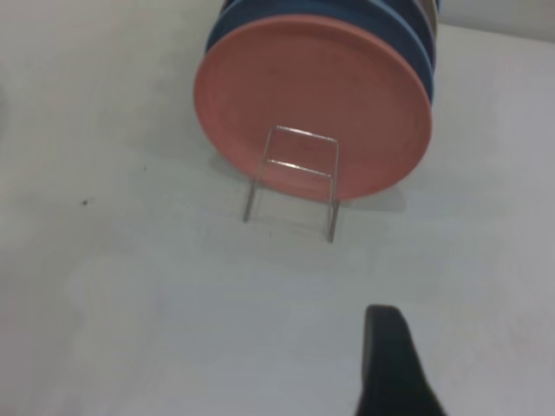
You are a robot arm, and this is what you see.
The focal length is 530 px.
point (202, 42) z distance from camera:
62.3 centimeters
3D dist point (298, 319) to point (202, 42):
35.1 centimeters
viewer distance to point (551, 324):
47.5 centimeters
